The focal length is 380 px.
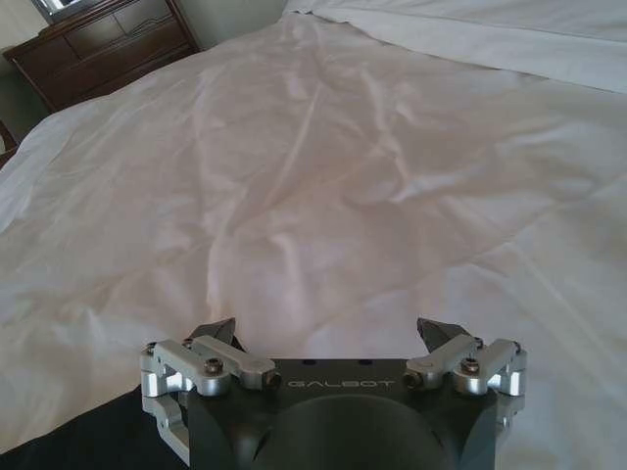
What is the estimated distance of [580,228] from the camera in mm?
272

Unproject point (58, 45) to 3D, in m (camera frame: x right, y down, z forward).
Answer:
(-1.637, -1.260, 2.485)

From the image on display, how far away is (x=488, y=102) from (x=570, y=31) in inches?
3.80

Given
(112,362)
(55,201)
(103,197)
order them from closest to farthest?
(112,362) → (103,197) → (55,201)

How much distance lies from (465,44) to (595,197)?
335 millimetres

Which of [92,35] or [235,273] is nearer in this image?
[235,273]

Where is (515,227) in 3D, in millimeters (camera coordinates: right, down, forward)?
(160, -8, 296)

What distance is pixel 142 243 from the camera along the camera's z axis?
50.6 centimetres

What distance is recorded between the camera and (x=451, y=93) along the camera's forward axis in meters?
0.488

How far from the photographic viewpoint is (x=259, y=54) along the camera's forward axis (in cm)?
96.3

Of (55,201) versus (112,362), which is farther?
(55,201)

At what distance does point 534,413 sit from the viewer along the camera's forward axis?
0.211 m

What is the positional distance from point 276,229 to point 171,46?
2746 mm

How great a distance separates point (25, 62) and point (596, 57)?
3.162 m

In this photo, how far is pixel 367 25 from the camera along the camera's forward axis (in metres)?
0.792

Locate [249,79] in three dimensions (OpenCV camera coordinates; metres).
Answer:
(-0.129, -0.343, 0.829)

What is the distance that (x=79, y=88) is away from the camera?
2.641 m

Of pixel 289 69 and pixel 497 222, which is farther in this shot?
pixel 289 69

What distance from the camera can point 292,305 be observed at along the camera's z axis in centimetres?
32.5

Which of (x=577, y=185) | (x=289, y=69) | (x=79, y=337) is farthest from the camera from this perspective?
(x=289, y=69)

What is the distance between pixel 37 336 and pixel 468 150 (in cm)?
50.3

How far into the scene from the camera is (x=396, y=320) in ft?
0.911

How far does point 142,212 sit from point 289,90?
35.0cm
